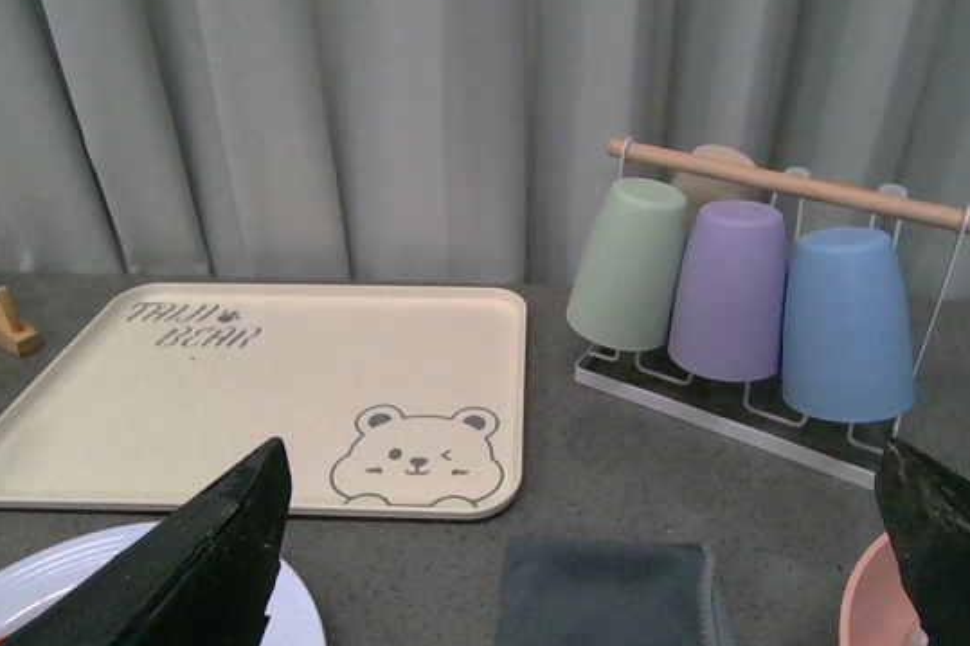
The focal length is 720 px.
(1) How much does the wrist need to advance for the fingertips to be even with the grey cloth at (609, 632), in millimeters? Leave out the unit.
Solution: 162
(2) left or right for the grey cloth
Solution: right
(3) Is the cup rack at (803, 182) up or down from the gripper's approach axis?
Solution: down
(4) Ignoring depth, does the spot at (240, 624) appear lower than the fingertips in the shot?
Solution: yes
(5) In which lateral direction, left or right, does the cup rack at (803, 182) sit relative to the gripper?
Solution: right
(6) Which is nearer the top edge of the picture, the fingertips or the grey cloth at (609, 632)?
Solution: the fingertips
